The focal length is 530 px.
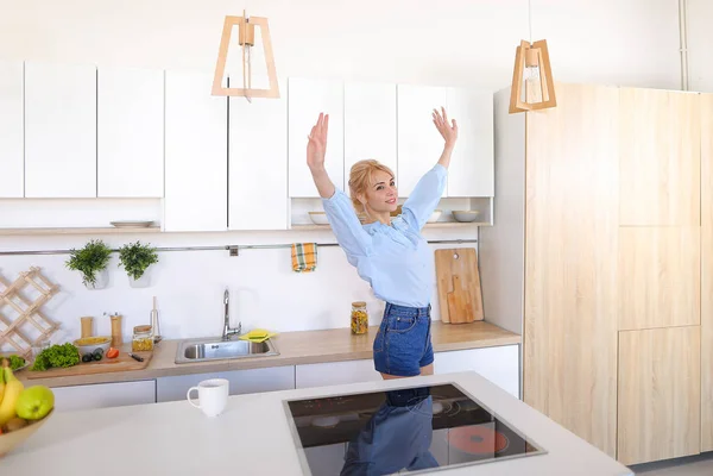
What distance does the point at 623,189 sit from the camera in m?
2.85

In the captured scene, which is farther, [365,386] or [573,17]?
[573,17]

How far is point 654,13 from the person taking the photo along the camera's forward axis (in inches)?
141

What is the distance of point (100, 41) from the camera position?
2.75 meters

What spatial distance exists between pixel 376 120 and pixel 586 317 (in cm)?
152

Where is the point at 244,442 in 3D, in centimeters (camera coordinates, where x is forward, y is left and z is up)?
(129, 27, -49)

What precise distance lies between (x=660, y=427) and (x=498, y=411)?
2.05 m

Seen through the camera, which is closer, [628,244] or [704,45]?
[628,244]

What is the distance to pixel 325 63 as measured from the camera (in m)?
3.03

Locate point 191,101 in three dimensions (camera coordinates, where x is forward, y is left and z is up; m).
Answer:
(2.54, 0.79, 0.65)

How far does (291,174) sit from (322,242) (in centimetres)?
51

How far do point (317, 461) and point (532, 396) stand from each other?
74.5 inches

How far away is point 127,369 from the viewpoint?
88.6 inches

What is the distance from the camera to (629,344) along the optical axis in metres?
2.89

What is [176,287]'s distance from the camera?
2.82 metres

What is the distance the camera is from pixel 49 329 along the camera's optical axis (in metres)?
2.58

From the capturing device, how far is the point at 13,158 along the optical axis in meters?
2.36

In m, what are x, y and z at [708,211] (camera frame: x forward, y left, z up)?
(2.99, -1.98, 0.15)

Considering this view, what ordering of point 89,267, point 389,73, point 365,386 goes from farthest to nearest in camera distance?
point 389,73 > point 89,267 > point 365,386

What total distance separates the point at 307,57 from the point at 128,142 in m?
1.10

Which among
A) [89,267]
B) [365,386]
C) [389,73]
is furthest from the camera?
[389,73]

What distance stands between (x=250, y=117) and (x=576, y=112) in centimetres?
168
